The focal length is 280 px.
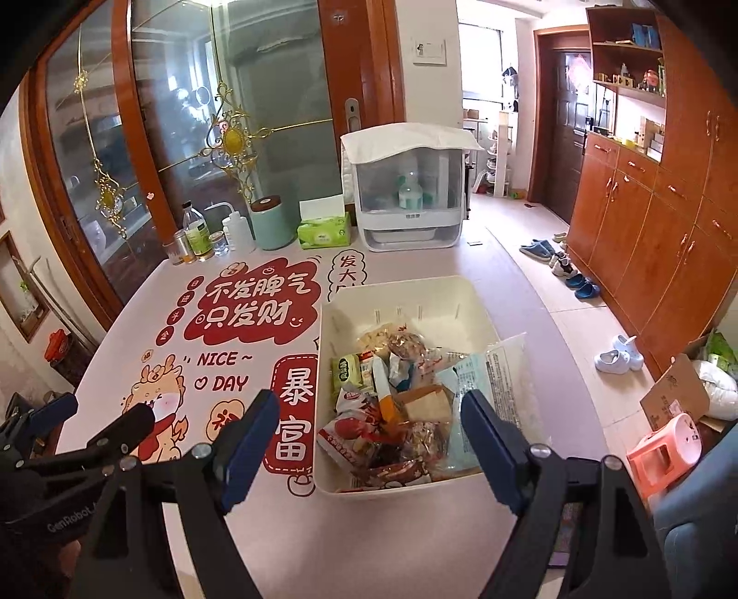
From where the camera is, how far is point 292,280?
632 millimetres

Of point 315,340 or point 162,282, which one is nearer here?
point 315,340

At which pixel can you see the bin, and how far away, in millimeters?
[406,295], 465 millimeters

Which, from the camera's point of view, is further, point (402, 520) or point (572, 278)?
point (572, 278)

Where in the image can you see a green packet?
(347, 371)

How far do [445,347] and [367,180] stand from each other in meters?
0.38

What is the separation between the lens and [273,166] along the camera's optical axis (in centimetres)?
69.6

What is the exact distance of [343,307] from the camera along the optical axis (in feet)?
1.55

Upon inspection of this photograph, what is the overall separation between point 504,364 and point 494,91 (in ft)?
11.25

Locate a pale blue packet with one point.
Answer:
(485, 383)

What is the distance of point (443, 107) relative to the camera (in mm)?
565

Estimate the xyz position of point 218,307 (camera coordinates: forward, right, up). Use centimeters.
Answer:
(59.1, -35.1, 2.4)

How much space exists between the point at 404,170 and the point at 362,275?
9.95 inches

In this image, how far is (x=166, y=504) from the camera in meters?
0.27

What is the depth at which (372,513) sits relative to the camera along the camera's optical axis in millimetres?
282

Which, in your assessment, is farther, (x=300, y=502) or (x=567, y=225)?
(x=567, y=225)

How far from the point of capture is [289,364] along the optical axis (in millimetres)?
460

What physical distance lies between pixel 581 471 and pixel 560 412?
0.37 m

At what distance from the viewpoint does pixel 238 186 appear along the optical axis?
722mm

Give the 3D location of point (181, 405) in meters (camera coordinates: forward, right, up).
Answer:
(0.404, -0.336, -0.157)
